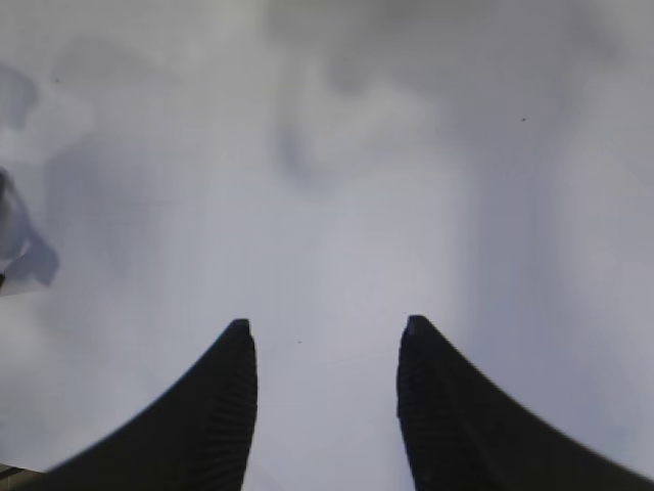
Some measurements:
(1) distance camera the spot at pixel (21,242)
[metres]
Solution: 0.332 m.
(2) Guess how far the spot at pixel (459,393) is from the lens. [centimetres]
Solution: 8.4 cm.
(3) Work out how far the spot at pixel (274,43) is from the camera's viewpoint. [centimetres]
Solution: 28.2 cm.
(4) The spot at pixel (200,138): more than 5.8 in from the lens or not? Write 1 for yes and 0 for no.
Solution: 1
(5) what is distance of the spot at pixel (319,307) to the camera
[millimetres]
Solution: 310 mm.
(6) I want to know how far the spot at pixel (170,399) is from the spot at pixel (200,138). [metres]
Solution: 0.236 m.
